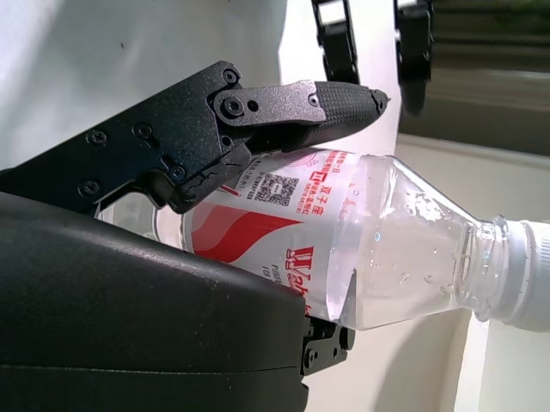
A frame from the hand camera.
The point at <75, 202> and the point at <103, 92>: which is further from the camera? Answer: the point at <103, 92>
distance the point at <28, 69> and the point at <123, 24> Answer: 0.047 metres
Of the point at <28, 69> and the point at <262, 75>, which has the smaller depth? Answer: the point at <28, 69>
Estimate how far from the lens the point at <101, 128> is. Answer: 0.070 metres
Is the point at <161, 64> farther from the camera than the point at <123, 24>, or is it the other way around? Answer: the point at <161, 64>
